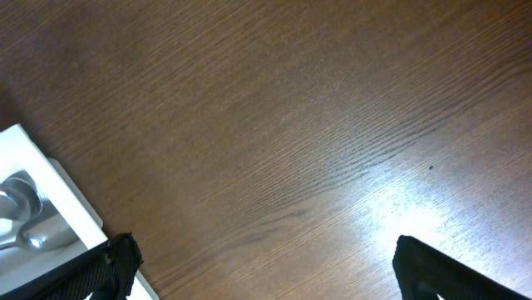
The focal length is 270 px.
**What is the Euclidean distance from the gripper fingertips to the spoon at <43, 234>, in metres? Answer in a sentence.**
The spoon at <43, 234> is located 0.260 metres from the end effector's fingertips.

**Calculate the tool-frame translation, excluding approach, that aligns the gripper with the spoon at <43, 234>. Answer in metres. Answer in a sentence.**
The in-plane displacement from the gripper axis to the spoon at <43, 234> amounts to 0.205 metres to the left and 0.104 metres down.

